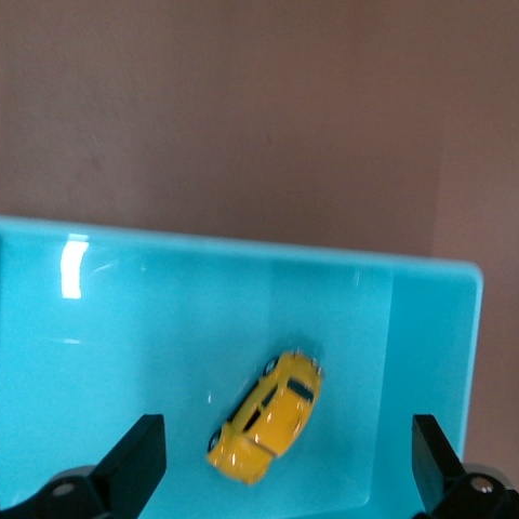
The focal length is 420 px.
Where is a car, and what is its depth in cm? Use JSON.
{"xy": [266, 416], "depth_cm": 29.3}
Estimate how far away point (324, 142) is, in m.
0.34
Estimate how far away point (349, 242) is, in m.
0.35
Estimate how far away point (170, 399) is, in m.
0.31
